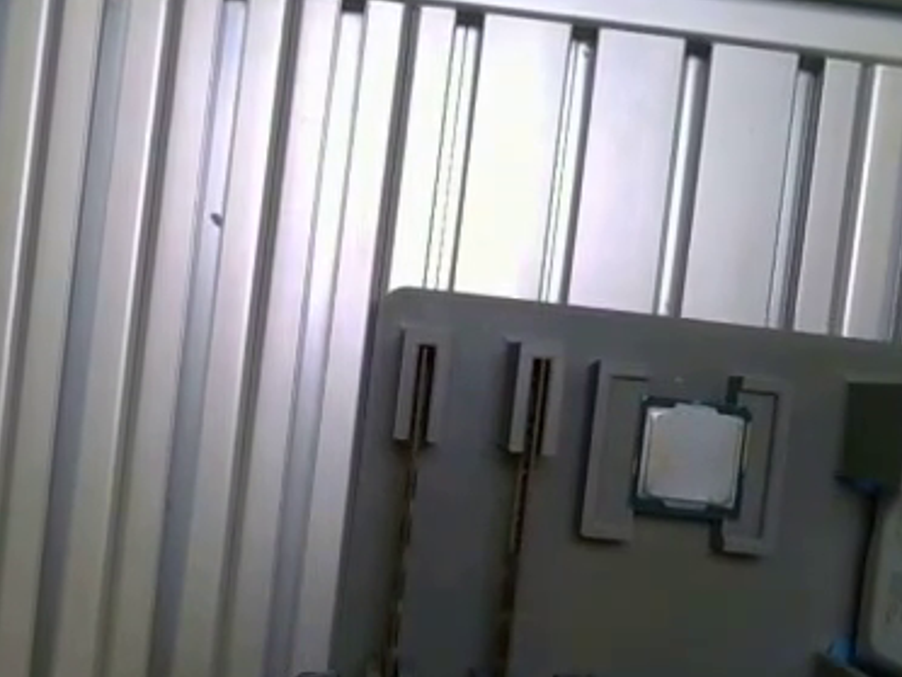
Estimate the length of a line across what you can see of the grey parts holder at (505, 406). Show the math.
Actual size ≈ 17.1 cm
Edges: (345, 577), (846, 636)
Size in the image = √((846 − 345)² + (636 − 577)²) = 504 px
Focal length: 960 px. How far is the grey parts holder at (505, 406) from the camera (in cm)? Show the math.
Distance from the camera = focal length × actual size ÷ size in the image = 960 × 17.1 ÷ 504 = 32.6 cm
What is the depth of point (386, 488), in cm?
31.9
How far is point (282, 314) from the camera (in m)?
0.322
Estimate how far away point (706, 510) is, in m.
0.310
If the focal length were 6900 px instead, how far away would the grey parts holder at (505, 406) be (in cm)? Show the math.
Distance from the camera = focal length × actual size ÷ size in the image = 6900 × 17.1 ÷ 504 = 234.1 cm
